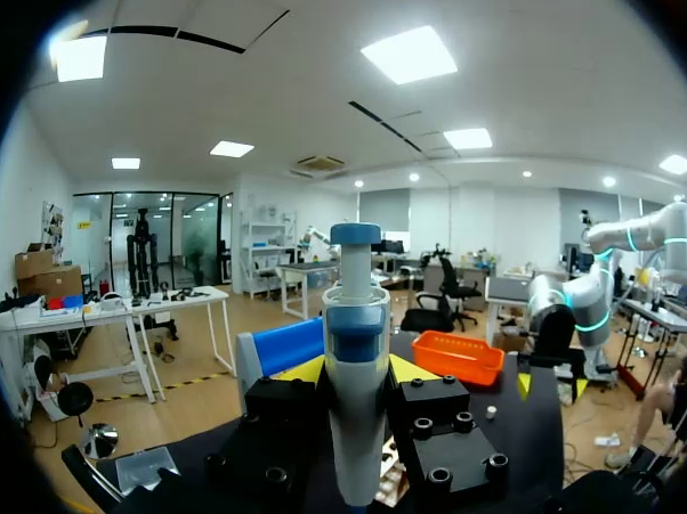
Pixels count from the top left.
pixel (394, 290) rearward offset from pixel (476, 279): 1.87m.
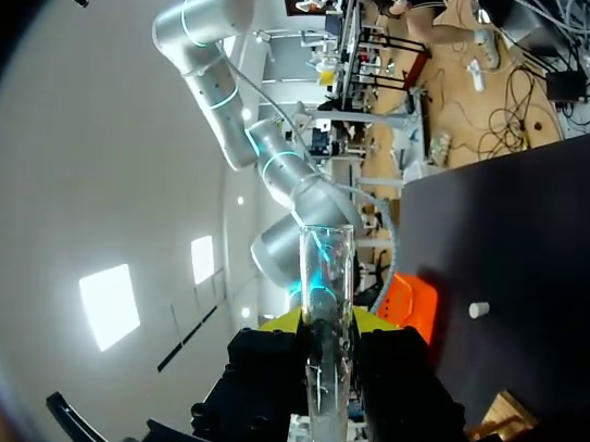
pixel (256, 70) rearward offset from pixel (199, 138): 1.78m.
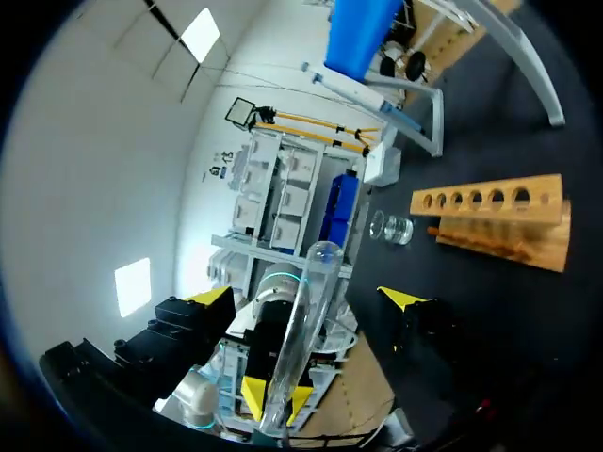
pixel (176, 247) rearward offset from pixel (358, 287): 1.75m.
